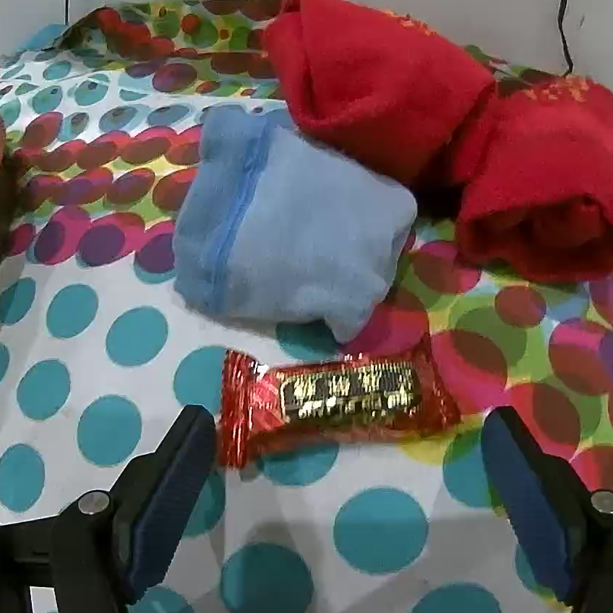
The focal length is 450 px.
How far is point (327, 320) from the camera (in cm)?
12.3
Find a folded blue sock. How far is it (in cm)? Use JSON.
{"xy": [288, 232], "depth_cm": 11.8}
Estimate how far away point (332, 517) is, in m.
0.108
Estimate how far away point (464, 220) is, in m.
0.138
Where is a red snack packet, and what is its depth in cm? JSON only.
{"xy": [337, 395], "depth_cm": 11.3}
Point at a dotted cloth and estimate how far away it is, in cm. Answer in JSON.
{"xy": [385, 528], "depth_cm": 10.6}
